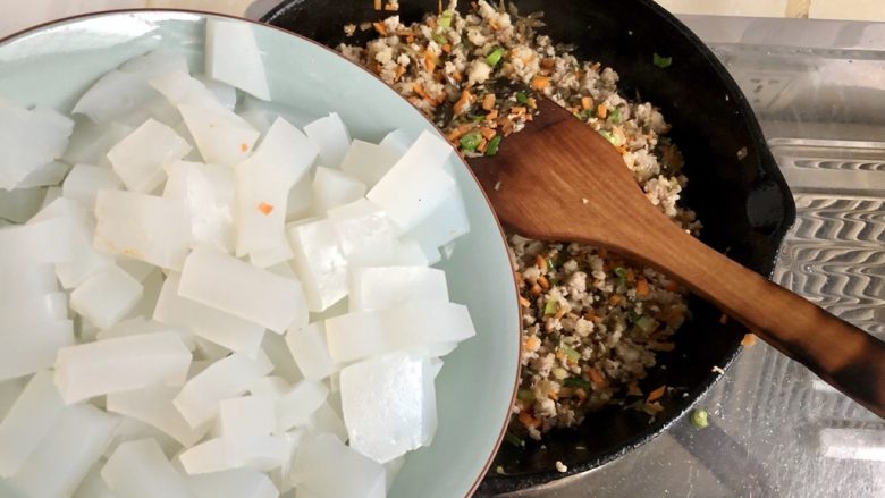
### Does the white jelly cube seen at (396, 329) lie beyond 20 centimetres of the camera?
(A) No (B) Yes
B

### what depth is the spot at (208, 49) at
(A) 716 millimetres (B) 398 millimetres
B

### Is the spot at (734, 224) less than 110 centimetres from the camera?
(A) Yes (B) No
A

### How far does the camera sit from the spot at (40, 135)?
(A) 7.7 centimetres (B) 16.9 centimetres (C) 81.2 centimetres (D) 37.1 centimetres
D

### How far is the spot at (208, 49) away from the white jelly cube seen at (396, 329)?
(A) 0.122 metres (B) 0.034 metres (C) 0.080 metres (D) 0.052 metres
A

